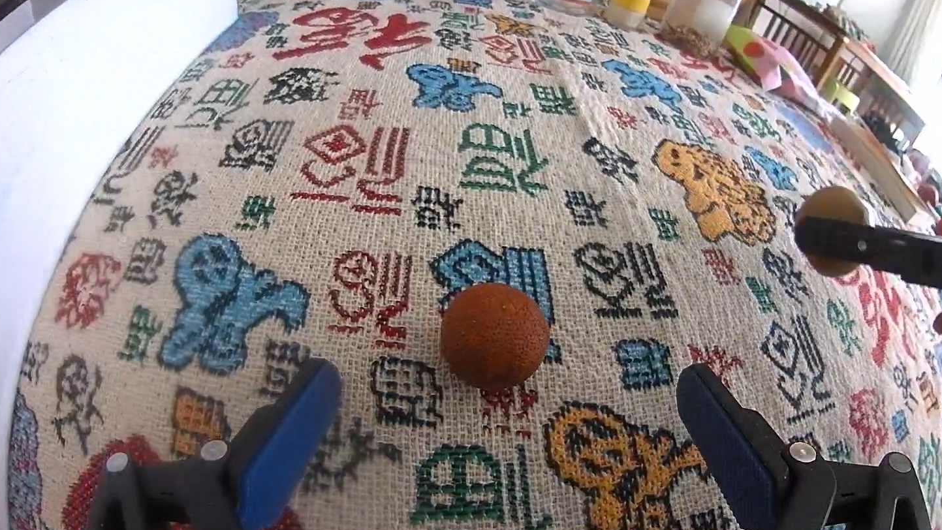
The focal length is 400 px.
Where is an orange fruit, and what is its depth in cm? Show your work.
Position in the image: (493, 329)
Edge pixels: (443, 315), (542, 358)
Size in pixels = sqrt((542 - 443)^2 + (358 - 315)^2) = 108 px
Real size: about 3.0 cm
Distance = focal length * real size / size in pixels = 400 * 3.0 / 108 = 11.1 cm
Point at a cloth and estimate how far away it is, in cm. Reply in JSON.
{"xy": [366, 155], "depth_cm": 17.7}
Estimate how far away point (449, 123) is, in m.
0.206
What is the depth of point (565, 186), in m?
0.192
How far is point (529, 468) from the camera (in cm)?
10.7
